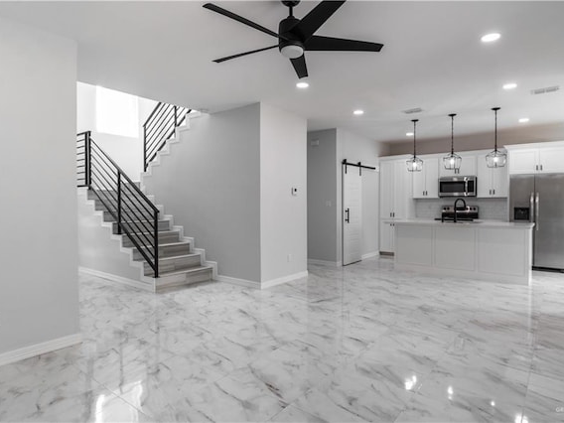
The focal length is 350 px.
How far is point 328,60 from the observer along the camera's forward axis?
143 inches

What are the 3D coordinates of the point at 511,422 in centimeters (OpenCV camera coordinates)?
(135, 124, 198)

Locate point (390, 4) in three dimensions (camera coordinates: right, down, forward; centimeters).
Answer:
(83, -158, 261)

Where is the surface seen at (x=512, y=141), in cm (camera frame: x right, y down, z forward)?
(499, -151, 730)

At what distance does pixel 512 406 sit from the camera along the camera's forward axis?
2.13m

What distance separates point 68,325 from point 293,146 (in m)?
3.99

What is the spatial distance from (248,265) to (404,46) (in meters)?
3.60

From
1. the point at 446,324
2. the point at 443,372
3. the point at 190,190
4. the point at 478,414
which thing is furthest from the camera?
the point at 190,190

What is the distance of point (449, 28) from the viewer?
9.69ft

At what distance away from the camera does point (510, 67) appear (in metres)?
3.77

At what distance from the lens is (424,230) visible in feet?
20.4

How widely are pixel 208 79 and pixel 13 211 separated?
8.01 ft

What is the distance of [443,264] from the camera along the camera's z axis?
599cm

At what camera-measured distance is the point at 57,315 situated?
3.15 m

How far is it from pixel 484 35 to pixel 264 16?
1.98m

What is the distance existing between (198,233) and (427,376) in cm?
442

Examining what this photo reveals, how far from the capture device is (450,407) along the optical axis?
84.0 inches

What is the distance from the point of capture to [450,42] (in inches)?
126

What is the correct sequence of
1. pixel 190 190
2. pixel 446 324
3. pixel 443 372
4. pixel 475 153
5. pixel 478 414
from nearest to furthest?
pixel 478 414
pixel 443 372
pixel 446 324
pixel 190 190
pixel 475 153

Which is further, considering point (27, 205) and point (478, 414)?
point (27, 205)

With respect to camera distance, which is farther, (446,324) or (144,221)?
(144,221)

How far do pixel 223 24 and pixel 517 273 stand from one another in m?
5.46

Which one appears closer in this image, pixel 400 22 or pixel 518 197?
pixel 400 22
